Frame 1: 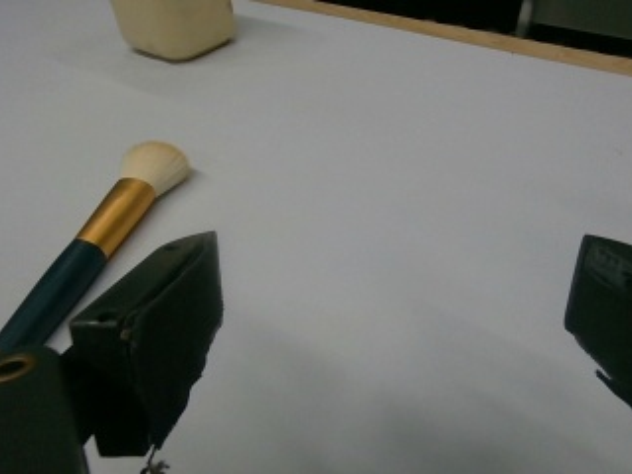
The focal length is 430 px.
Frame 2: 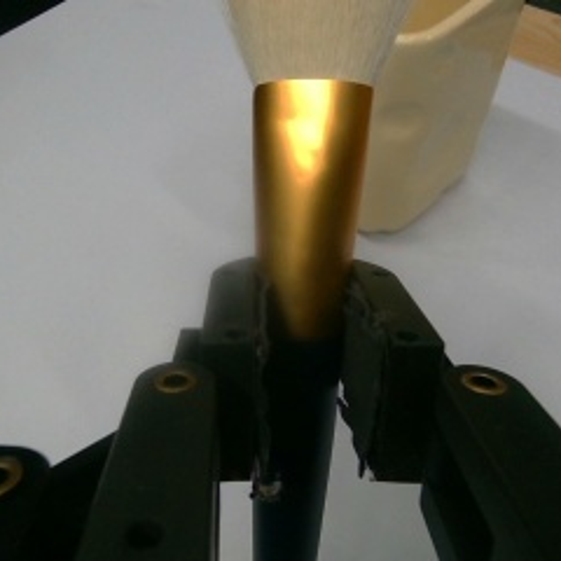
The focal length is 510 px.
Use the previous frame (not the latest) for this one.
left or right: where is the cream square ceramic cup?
left

